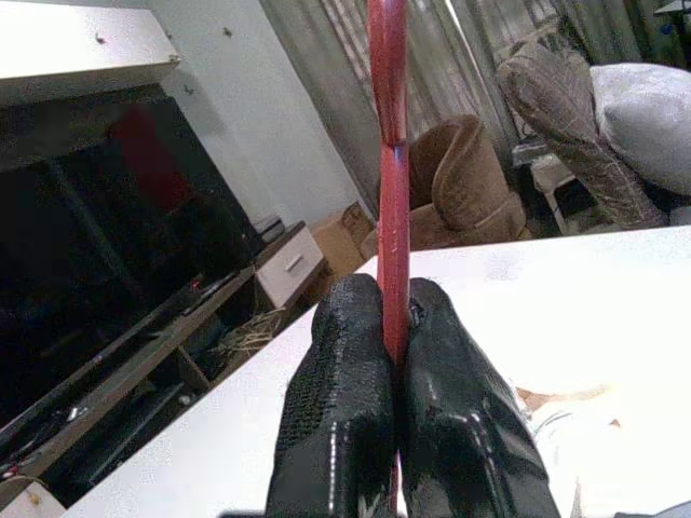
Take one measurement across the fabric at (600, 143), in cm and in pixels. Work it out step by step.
True size ≈ 39.7 cm
Endpoints: (520, 51), (665, 218)
Size in the image = √((665 - 520)² + (218 - 51)²) = 221 px
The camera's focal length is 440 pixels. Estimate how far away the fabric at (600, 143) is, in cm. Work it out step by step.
Depth = focal length · true size / size in the image = 440 · 39.7 / 221 = 79.0 cm
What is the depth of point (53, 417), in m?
1.17
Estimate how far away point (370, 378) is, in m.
0.06
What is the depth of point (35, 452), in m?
1.05
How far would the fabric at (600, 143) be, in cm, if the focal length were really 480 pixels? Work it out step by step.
Depth = focal length · true size / size in the image = 480 · 39.7 / 221 = 86.2 cm
